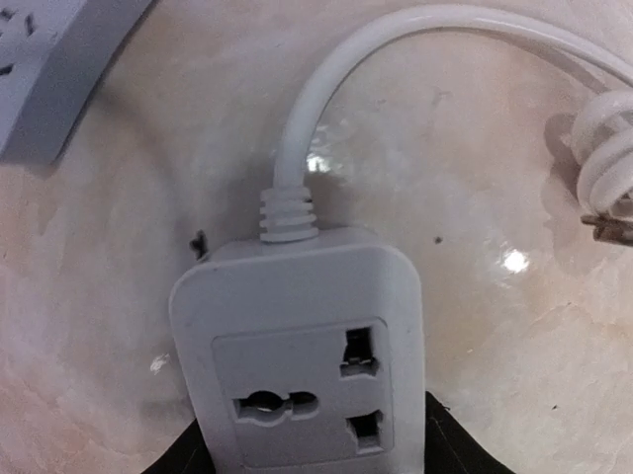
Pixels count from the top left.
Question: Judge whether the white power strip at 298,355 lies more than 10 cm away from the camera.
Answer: No

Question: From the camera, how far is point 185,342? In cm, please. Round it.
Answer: 6 cm

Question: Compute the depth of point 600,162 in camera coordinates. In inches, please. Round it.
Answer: 3 in

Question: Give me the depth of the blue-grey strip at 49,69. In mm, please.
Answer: 60 mm

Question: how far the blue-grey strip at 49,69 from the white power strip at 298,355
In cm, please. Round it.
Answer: 9 cm

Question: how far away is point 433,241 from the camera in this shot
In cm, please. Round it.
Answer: 9 cm

